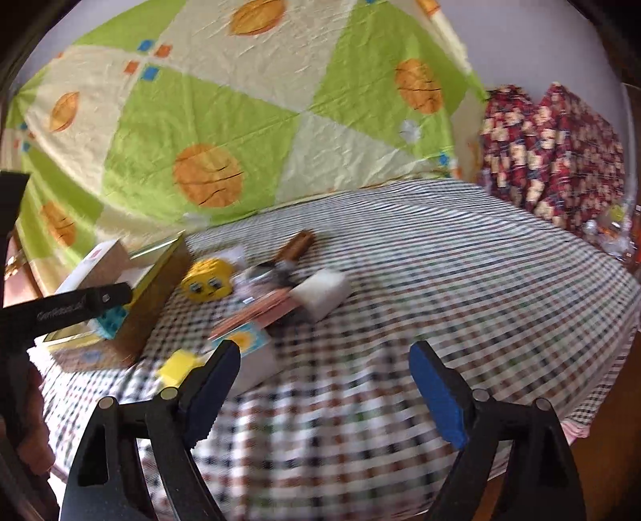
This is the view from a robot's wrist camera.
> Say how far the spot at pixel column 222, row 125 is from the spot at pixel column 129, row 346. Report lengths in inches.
I'd say 18.0 in.
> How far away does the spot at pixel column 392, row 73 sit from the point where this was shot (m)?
Approximately 0.427 m.
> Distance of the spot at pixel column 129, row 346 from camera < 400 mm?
yes
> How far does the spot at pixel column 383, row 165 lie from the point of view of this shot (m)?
About 0.539 m from the camera.
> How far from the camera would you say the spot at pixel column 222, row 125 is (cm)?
Roughly 42.2 cm.
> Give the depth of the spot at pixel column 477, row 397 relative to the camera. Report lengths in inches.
The camera is 2.5 in from the spot at pixel column 477, row 397.
